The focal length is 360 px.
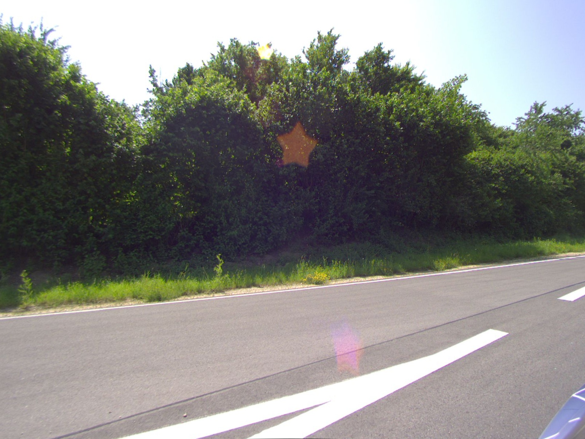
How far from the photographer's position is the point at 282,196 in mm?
14239

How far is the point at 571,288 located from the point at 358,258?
20.9 feet

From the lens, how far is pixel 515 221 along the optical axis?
21.1 meters

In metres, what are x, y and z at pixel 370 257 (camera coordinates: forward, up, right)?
(13.47, -1.37, 2.89)

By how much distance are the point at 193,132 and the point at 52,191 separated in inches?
182

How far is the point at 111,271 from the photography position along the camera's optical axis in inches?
431

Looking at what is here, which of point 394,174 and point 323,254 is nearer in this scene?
point 323,254

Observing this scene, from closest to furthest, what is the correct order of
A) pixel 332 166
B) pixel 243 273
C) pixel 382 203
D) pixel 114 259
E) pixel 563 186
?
pixel 243 273 → pixel 114 259 → pixel 332 166 → pixel 382 203 → pixel 563 186

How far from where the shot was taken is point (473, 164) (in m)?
20.7

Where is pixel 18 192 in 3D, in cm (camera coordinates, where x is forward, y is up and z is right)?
(1054, 74, -795)

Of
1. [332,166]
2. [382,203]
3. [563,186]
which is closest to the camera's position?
[332,166]

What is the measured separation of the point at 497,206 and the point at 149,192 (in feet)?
58.0

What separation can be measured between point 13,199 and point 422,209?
16378mm

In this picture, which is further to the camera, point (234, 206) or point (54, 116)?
point (234, 206)

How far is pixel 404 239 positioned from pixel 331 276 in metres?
7.53

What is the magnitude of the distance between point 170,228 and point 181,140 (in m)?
3.20

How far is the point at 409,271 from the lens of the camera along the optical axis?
37.0ft

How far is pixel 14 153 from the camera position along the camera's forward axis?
1069 cm

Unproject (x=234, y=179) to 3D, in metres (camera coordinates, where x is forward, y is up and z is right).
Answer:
(13.34, 1.42, -2.14)

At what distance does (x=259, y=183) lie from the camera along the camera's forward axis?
541 inches

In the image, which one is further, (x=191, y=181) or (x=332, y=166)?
(x=332, y=166)

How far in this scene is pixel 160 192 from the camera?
40.5 feet

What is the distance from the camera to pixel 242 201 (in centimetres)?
1328
